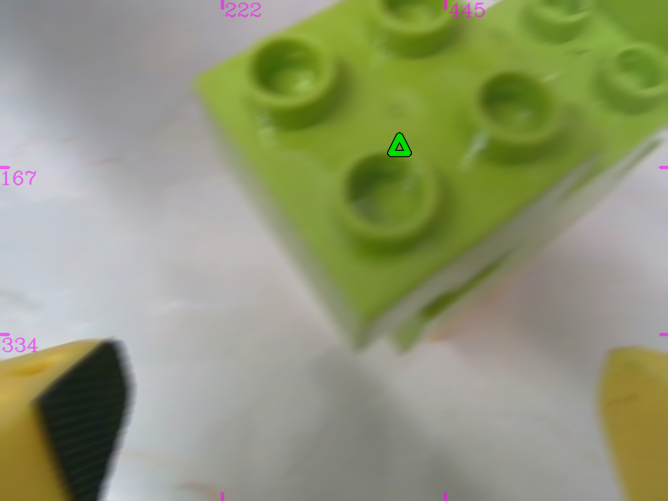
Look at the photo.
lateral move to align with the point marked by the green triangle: right 4 millimetres
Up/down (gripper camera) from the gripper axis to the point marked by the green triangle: up
